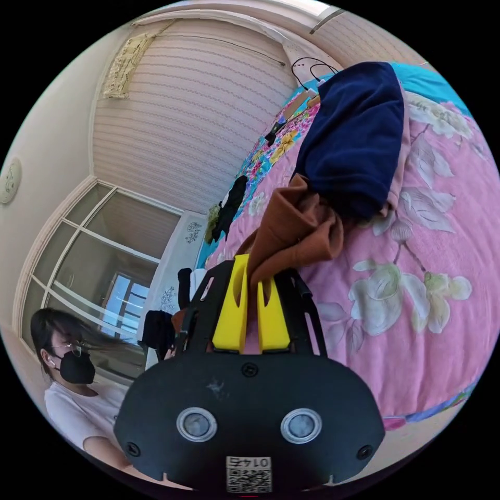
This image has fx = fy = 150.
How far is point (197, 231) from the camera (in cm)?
184.8
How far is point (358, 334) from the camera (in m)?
0.128
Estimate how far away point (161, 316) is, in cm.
80.4
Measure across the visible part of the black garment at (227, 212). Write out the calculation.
True span ≈ 54.3 cm
Edges: (216, 241), (243, 175)
Span in the image = sqrt((243 - 216)^2 + (241 - 175)^2) = 71 px
